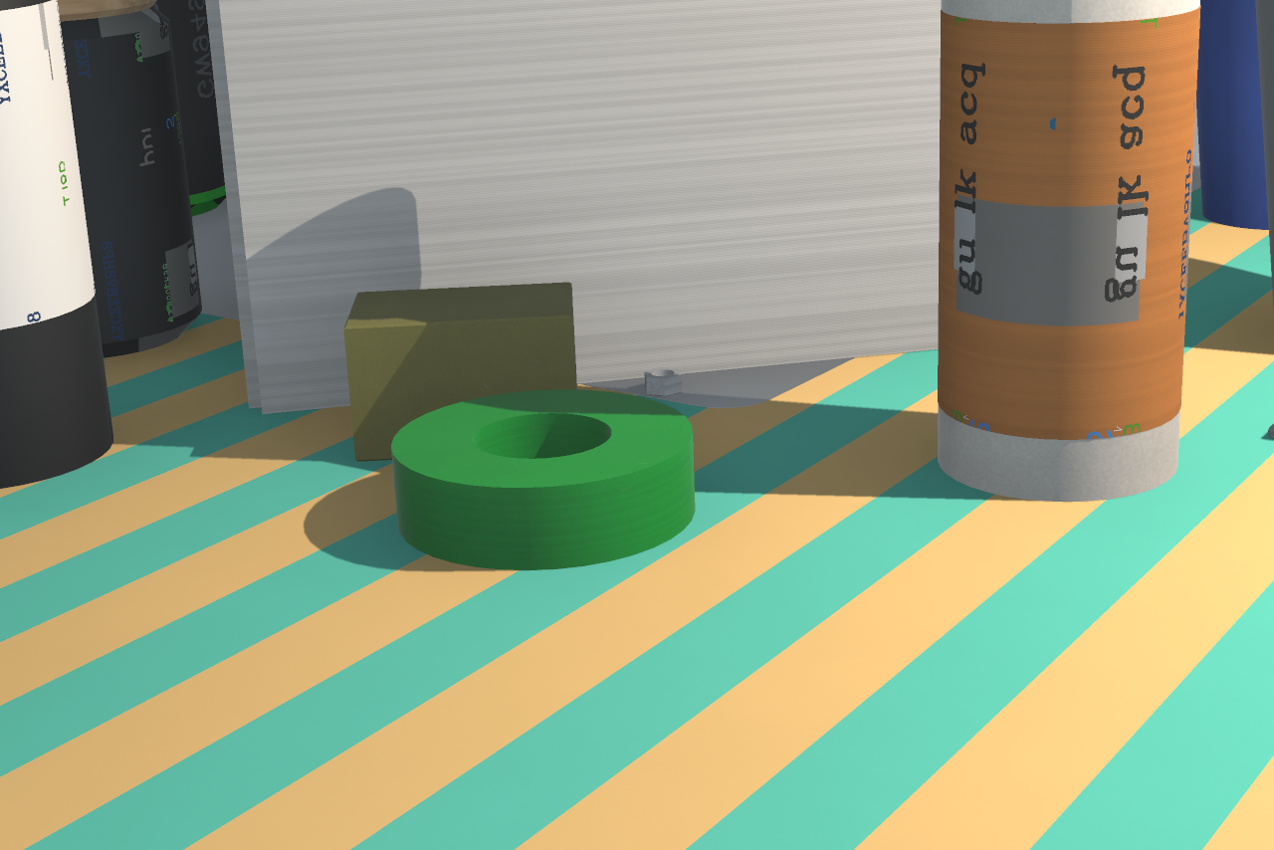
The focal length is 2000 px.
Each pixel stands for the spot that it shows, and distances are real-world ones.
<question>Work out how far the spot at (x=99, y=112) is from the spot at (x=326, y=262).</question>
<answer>The spot at (x=99, y=112) and the spot at (x=326, y=262) sit about 9.6 cm from each other.</answer>
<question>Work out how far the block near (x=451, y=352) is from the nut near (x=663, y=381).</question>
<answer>The block near (x=451, y=352) and the nut near (x=663, y=381) sit about 7.1 cm from each other.</answer>
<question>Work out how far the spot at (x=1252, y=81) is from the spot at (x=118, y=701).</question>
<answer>The spot at (x=1252, y=81) and the spot at (x=118, y=701) sit about 46.1 cm from each other.</answer>
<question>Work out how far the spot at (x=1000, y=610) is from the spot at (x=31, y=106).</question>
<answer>The spot at (x=1000, y=610) and the spot at (x=31, y=106) sit about 25.7 cm from each other.</answer>
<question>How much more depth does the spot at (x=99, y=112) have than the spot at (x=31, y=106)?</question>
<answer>Seen from the camera, the spot at (x=99, y=112) lies further off than the spot at (x=31, y=106) by about 9.8 cm.</answer>
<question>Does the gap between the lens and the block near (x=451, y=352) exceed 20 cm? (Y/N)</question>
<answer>Y</answer>
